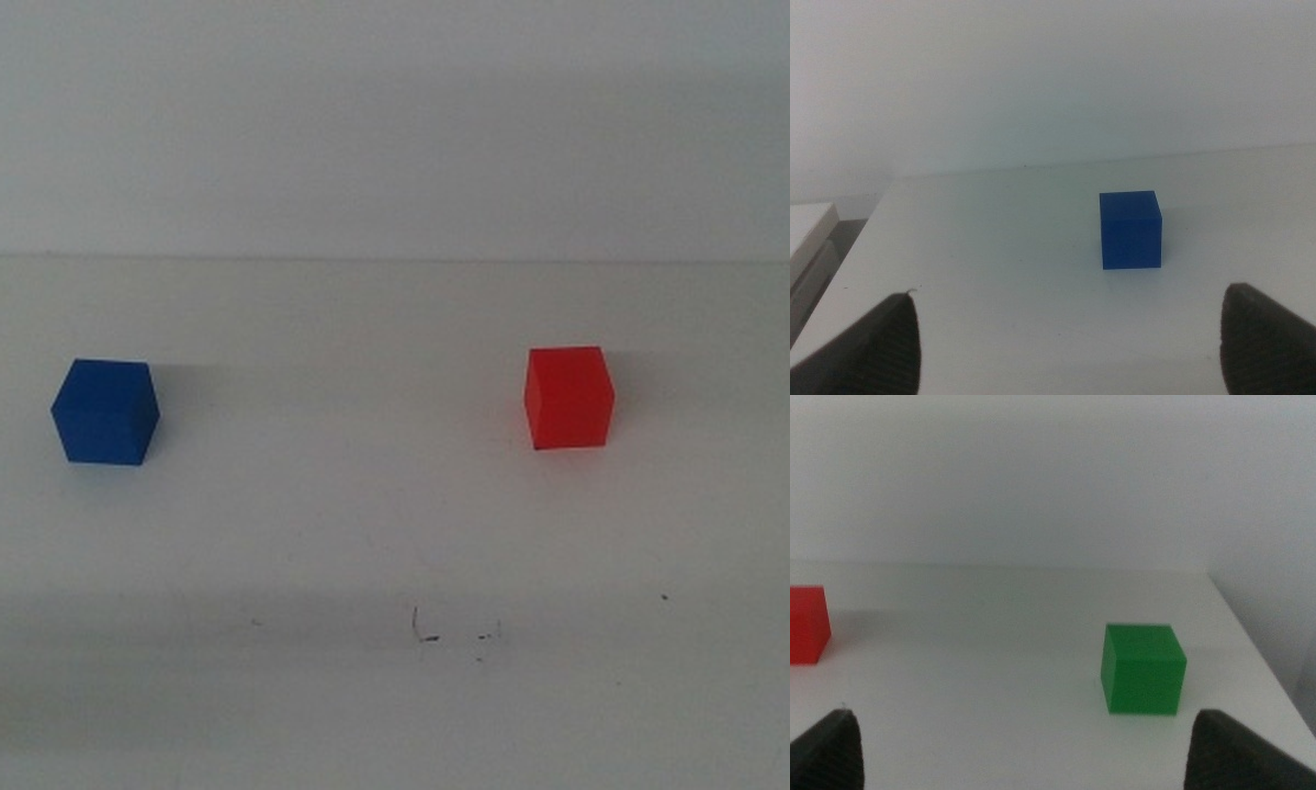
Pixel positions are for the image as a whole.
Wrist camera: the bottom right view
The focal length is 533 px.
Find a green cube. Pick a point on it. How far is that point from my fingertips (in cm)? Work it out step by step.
Where the fingertips would meet: at (1022, 755), depth ≈ 11.9 cm
Green cube: at (1144, 669), depth ≈ 37.5 cm
Forward = object depth - fingertip depth = 37.5 - 11.9 = 25.6 cm
Right of the fingertips ≈ 10.1 cm
Down from the fingertips ≈ 0.9 cm
Total distance = √(forward² + right² + down²) = √(25.6² + 10.1² + 0.9²) = 27.5 cm
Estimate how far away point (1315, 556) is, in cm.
61.1
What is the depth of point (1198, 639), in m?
0.50
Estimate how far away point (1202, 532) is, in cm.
60.8
